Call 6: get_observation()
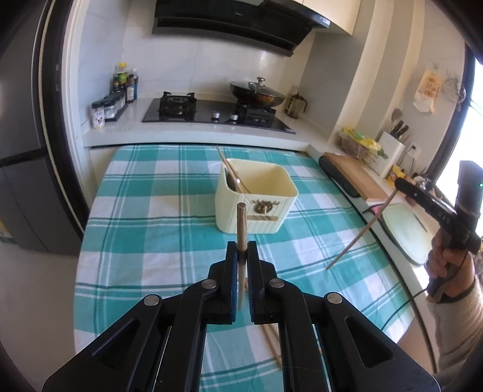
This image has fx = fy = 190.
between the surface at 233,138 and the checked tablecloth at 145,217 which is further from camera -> the surface at 233,138
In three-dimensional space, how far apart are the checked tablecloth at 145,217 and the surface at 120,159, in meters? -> about 0.285m
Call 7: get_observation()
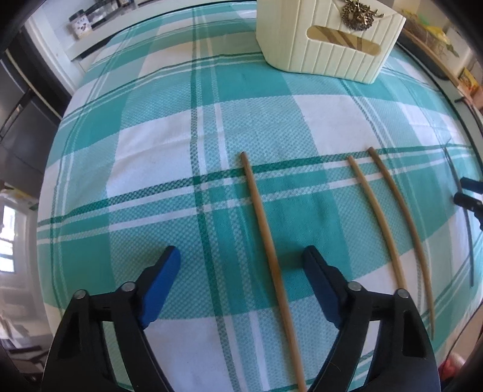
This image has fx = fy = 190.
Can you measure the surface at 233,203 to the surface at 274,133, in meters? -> about 0.067m
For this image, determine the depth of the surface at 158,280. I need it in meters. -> about 0.079m
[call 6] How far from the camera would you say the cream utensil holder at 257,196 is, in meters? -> about 0.355m
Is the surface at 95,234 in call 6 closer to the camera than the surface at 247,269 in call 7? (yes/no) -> no
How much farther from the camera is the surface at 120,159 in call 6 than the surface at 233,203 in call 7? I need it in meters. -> 0.404m
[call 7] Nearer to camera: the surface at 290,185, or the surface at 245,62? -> the surface at 290,185
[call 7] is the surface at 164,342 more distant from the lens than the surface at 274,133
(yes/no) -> no
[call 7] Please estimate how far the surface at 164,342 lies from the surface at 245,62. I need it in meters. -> about 0.285m
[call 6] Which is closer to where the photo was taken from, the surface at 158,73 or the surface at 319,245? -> the surface at 319,245
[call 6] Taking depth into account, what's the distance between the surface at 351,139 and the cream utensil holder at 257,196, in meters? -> about 0.863m
